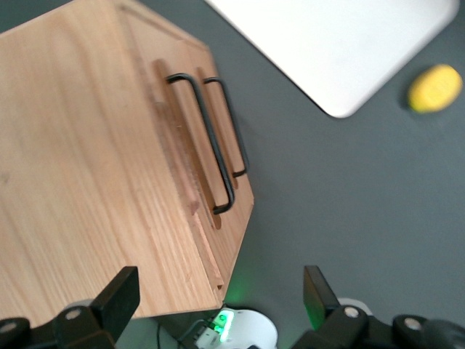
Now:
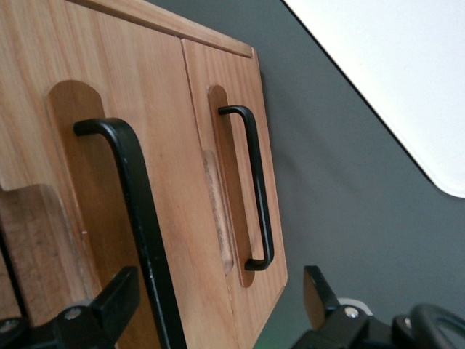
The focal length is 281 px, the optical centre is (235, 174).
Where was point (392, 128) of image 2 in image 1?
[300, 86]
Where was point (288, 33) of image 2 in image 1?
[230, 34]
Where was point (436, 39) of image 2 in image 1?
[314, 34]
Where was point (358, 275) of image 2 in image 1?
[297, 183]
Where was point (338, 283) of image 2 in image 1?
[286, 193]
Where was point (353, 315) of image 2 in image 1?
on the gripper
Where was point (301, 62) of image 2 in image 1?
[241, 52]
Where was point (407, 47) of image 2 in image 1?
[300, 39]
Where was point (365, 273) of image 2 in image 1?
[300, 181]
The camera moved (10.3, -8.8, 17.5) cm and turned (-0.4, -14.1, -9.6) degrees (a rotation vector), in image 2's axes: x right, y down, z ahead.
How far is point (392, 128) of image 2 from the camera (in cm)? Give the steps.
Match in image 1: (300, 86)
Lens distortion: small
Without the rotation = (300, 86) rotated by (0.4, 14.1, 9.6) degrees = (395, 94)
Shift in y = 94 - 128 = -34 px
Pixels from centre = 94 - 174 = -80 px
Depth = (focal length * move down - pixels from centre * move ahead) / shift = (281 * (-8.8) - (-80) * 17.5) / (-34) = (-2472.8 - (-1400)) / (-34) = -1072.8 / (-34) = 31.6 cm
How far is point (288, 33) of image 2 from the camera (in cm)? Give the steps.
Match in image 1: (230, 34)
Lens distortion: small
Without the rotation = (230, 34) rotated by (0.4, 14.1, 9.6) degrees = (325, 33)
Shift in x = 325 - 288 = 37 px
Pixels from centre = 325 - 235 = 90 px
Depth = (focal length * move right - pixels from centre * move ahead) / shift = (281 * 10.3 - 90 * 17.5) / 37 = (2894.3 - 1575) / 37 = 1319.3 / 37 = 35.7 cm
